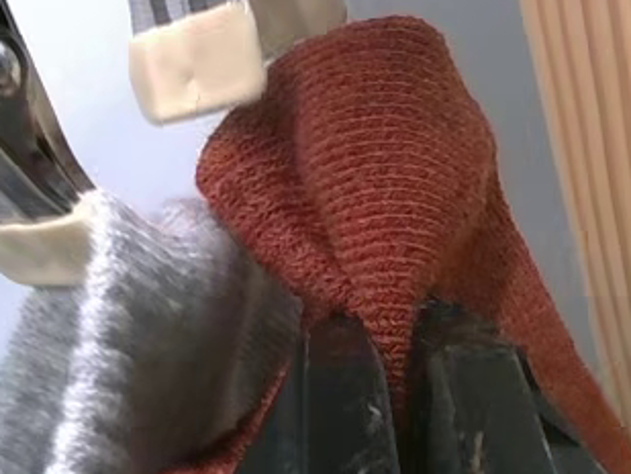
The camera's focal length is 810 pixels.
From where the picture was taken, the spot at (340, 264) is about 0.092 metres away.
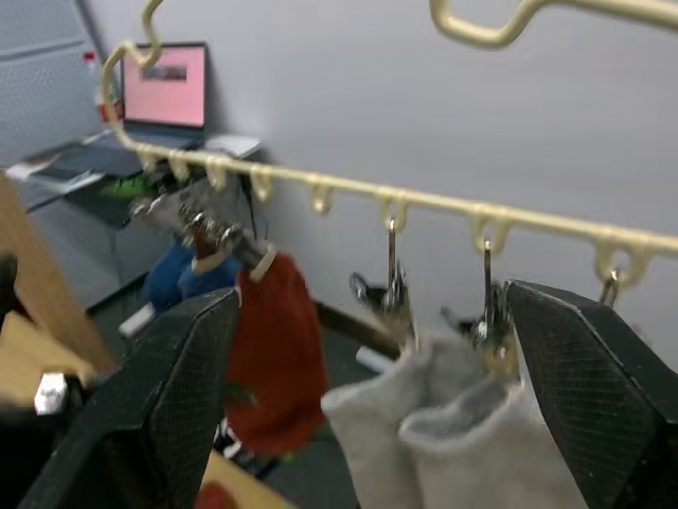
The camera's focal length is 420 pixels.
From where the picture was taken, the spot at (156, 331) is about 0.075 metres away.
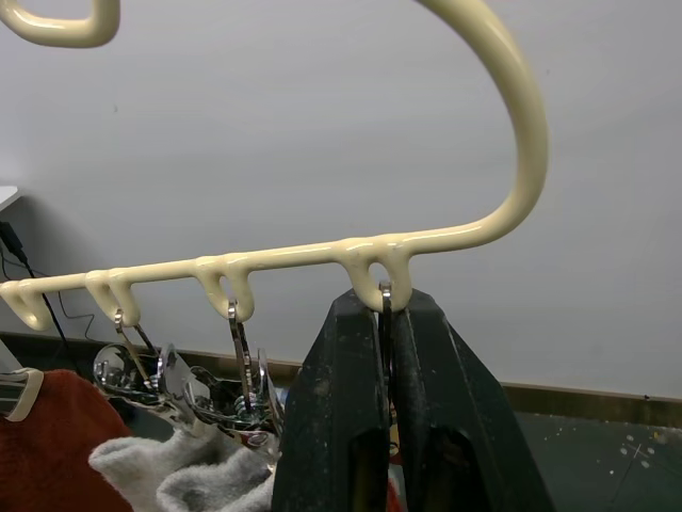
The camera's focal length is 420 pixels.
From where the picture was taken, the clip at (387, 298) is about 0.085 metres away.
